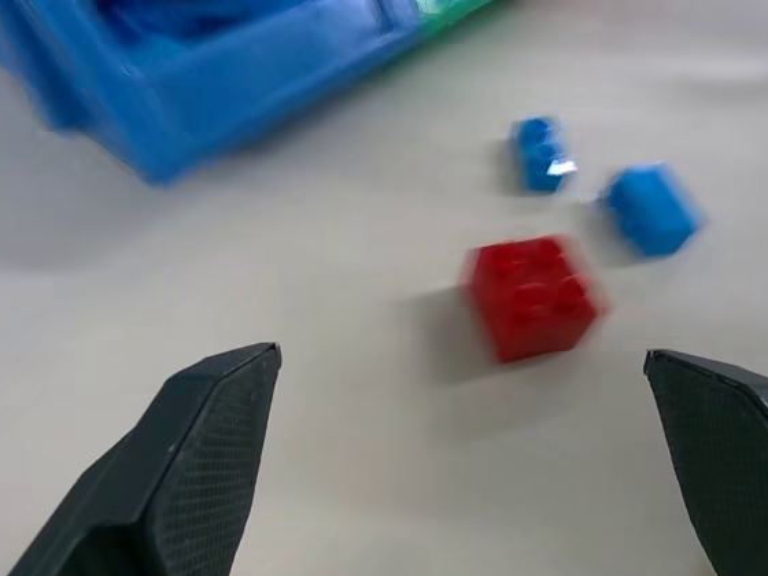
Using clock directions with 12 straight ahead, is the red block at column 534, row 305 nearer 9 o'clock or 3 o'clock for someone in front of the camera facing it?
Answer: 9 o'clock.
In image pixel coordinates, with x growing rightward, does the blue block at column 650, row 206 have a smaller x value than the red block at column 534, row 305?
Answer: No.
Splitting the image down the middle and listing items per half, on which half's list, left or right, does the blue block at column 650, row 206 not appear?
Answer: Left.
